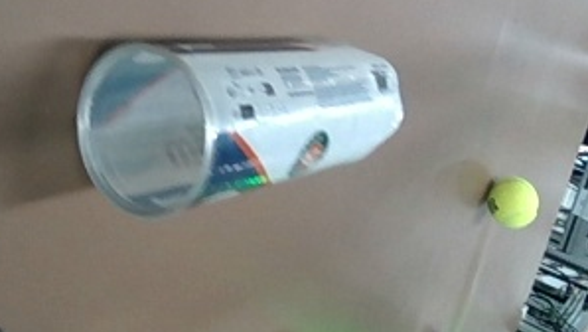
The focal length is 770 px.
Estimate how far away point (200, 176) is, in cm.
34.2
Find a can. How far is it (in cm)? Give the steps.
Pixel: (235, 127)
Endpoints: (240, 46), (240, 192)
Size in pixels = 192 − 46 = 146 px
True size ≈ 7.2 cm
Depth = focal length × true size / size in pixels = 770 × 7.2 / 146 = 38.0 cm
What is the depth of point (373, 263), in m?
0.749
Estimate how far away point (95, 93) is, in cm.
34.7
